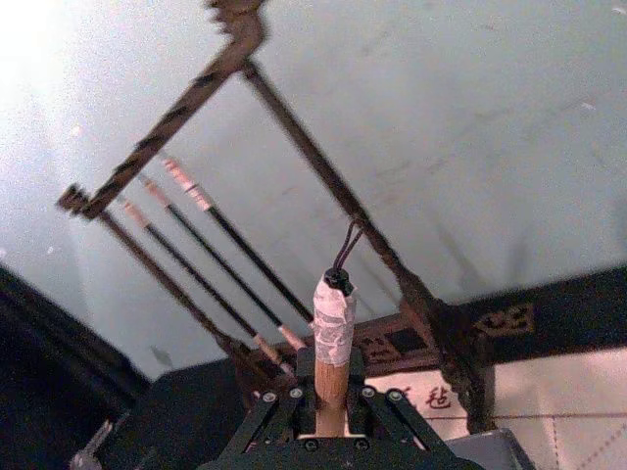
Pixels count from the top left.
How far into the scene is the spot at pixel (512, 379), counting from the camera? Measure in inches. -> 13.0 in
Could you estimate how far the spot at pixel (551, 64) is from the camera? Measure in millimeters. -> 281 mm
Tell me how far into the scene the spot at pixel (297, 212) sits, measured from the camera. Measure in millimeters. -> 464 mm
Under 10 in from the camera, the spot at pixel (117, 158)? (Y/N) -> N
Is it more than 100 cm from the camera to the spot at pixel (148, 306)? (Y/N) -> N
